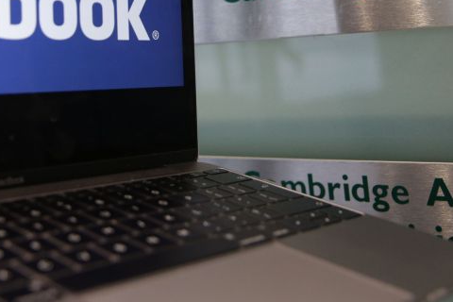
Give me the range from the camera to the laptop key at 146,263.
Approx. 0.466 meters
